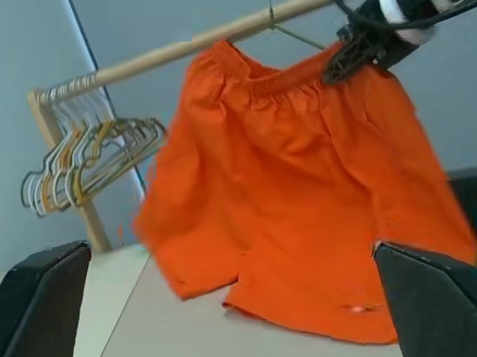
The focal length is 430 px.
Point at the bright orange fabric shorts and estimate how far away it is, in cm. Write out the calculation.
Position in the image: (286, 172)
Endpoints: (164, 145), (473, 234)
Apparent span = √((473 - 164)² + (234 - 145)²) = 322 px
Physical span ≈ 36.9 cm
Distance from the camera = focal length × physical span / apparent span = 430 × 36.9 / 322 = 49.3 cm
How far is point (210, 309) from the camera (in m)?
0.525
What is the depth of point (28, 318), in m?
0.068
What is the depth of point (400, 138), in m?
0.450
